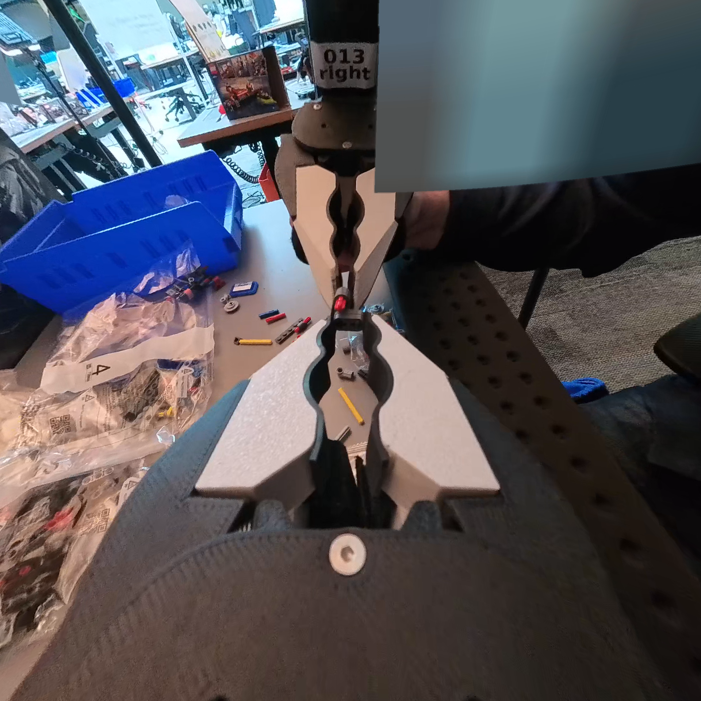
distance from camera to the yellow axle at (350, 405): 251 millimeters.
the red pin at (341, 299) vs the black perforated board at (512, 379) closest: The red pin.
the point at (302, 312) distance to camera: 346 millimeters.
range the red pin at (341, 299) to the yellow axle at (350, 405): 124 millimeters.
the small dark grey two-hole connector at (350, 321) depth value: 144 millimeters.
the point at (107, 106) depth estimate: 2509 millimeters.
